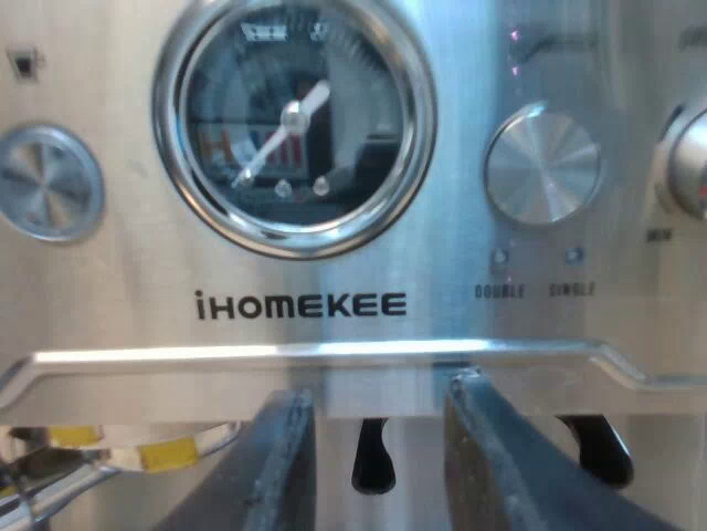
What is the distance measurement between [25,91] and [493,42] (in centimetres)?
7.9

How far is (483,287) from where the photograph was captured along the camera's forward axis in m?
0.125

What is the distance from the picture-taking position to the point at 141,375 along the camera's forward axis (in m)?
0.132

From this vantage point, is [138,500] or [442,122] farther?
[138,500]

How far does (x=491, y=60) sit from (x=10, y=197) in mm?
87

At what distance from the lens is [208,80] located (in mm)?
115

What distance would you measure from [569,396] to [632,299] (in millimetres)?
22

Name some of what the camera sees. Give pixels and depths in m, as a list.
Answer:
- round knob (541,166): 0.117 m
- espresso machine (111,321): 0.128 m
- gauge (293,122): 0.119 m

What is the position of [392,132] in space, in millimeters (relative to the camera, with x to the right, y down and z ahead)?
(5, -25, 118)

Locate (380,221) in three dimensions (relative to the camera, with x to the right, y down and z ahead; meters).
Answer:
(0.003, -0.010, 0.122)

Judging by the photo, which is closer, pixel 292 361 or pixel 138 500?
pixel 292 361

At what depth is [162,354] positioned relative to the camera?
130mm

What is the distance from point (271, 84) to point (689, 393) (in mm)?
96

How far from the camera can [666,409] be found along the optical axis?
0.131m

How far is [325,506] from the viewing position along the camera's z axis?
0.875 feet

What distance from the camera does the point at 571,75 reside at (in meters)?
0.113

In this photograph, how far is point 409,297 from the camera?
0.413ft

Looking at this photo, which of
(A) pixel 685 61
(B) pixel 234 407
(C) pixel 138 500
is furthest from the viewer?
(C) pixel 138 500
